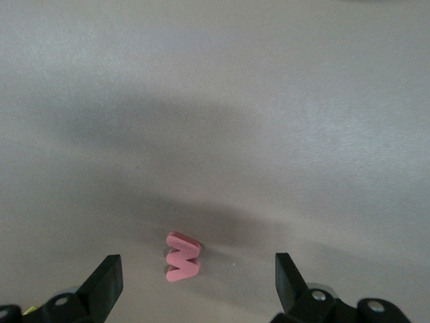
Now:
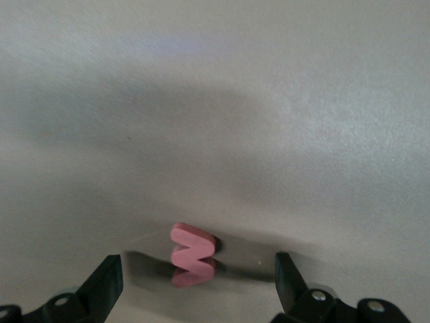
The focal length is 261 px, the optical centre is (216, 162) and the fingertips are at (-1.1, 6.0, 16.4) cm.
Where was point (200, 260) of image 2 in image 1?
[190, 262]
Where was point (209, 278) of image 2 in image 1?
[197, 282]
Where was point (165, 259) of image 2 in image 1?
[159, 260]
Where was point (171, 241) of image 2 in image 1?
[166, 245]
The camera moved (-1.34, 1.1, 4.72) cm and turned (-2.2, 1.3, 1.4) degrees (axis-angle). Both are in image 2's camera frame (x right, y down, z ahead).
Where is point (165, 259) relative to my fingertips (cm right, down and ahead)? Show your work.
Same point in image 1: (159, 260)
Lens distortion: small
Without the rotation = (159, 260) rotated by (2.2, -1.3, -1.4) degrees = (156, 251)
Shift in x = 156 - 165 = -9 px, too small to triangulate
Depth by eye ≈ 15.0 cm
Right of the camera = (x - centre x) * depth / focal length = (165 - 216) * 15.0 / 261 = -2.9 cm
Down from the camera = (y - centre y) * depth / focal length = (259 - 162) * 15.0 / 261 = 5.6 cm
Offset = (right, down, depth) - fingertips = (-2.9, 5.6, 15.0) - (-1.1, 6.0, 16.4) = (-1.8, -0.4, -1.4) cm
Would the fingertips close on that exact spot? yes
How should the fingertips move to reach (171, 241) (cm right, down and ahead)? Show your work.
Same point in image 1: (166, 245)
Lens distortion: small
Without the rotation = (166, 245) rotated by (2.2, -1.3, -1.4) degrees = (162, 236)
Shift in x = 162 - 171 = -9 px, too small to triangulate
Depth by eye ≈ 14.8 cm
Right of the camera = (x - centre x) * depth / focal length = (171 - 216) * 14.8 / 261 = -2.6 cm
Down from the camera = (y - centre y) * depth / focal length = (241 - 162) * 14.8 / 261 = 4.5 cm
Offset = (right, down, depth) - fingertips = (-2.6, 4.5, 14.8) - (-1.1, 6.0, 16.4) = (-1.5, -1.5, -1.6) cm
Would the fingertips close on that exact spot? maybe
